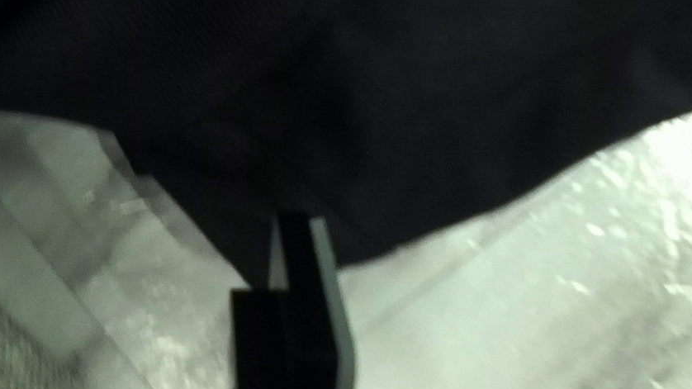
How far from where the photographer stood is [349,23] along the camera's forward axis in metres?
0.196

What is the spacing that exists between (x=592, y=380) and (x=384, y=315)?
60mm

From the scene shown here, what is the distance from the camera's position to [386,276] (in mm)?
240

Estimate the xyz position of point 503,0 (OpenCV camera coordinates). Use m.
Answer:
(0.032, -0.041, 0.202)

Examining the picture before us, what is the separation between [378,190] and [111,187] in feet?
0.230

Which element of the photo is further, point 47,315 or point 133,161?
point 47,315

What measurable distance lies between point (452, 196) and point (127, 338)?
0.304ft

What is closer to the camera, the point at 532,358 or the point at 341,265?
the point at 341,265

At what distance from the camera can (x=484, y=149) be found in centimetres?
21.1

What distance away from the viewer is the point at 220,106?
19.8 cm

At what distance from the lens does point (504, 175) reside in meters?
0.215

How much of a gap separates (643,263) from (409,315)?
0.206 feet

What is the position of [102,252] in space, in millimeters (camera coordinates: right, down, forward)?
(-64, 15, 228)

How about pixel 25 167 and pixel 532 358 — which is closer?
pixel 25 167

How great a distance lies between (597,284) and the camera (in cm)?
24.9

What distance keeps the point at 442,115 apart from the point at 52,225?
0.336ft

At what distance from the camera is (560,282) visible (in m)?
0.248

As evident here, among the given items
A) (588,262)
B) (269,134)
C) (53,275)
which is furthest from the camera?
(588,262)

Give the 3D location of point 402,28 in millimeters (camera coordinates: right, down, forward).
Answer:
(11, -35, 199)

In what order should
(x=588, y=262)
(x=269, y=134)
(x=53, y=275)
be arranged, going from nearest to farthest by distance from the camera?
(x=269, y=134), (x=53, y=275), (x=588, y=262)

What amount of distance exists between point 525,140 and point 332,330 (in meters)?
0.112

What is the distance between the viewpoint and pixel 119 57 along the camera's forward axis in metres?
0.181

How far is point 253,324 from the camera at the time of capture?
4.92 inches
